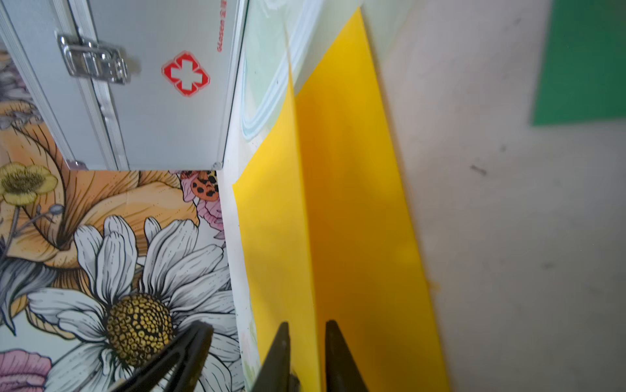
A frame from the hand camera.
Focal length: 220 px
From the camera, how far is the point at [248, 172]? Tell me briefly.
The distance between the lens and the point at [248, 172] is 8 in.
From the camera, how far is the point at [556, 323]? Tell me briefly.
The distance between the lens and the point at [556, 323] is 2 in.
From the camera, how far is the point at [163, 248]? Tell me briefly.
The distance between the lens and the point at [163, 248] is 14 in.
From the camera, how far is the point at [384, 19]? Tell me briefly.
The distance between the lens and the point at [384, 19] is 3 in.
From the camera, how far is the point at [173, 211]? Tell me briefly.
The distance between the lens and the point at [173, 211] is 15 in.
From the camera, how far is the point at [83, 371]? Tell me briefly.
The distance between the lens and the point at [83, 371] is 11 in.
